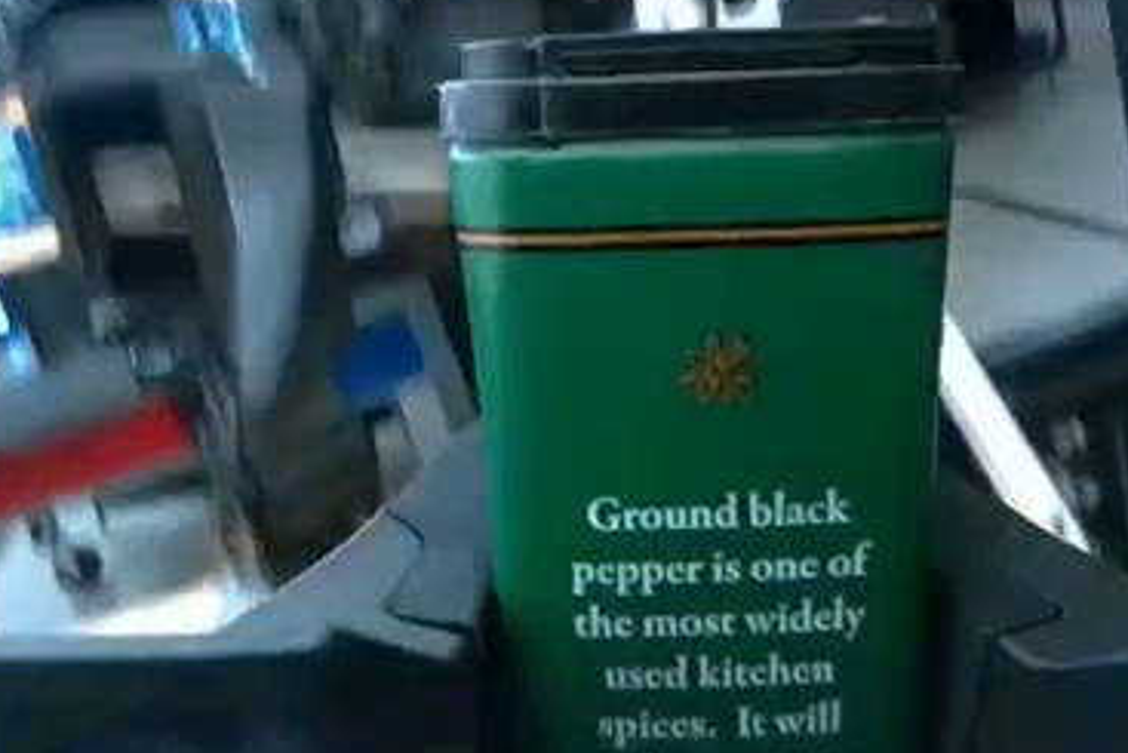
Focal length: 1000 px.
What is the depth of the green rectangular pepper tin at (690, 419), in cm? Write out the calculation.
Real span ≈ 2.8 cm
Endpoints: (484, 419), (938, 419)
Apparent span = 938 − 484 = 454 px
Distance = focal length × real span ÷ apparent span = 1000 × 2.8 ÷ 454 = 6.2 cm
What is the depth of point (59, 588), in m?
2.66
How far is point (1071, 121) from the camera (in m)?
4.23
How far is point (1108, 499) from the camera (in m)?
0.62
